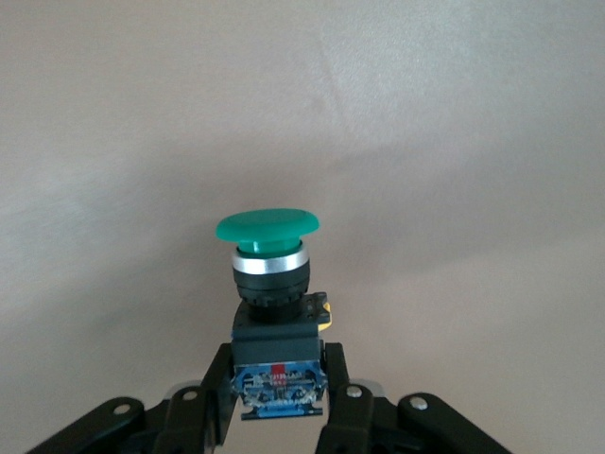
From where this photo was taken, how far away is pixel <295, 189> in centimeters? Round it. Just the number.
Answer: 22
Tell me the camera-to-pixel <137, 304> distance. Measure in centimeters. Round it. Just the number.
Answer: 23
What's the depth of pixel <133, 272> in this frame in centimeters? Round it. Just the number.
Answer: 23
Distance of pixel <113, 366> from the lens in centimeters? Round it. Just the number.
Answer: 24
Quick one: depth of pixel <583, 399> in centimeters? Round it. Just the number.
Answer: 26
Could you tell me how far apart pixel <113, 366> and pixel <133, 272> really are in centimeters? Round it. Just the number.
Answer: 7
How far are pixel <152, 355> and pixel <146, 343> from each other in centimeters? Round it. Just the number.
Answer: 1
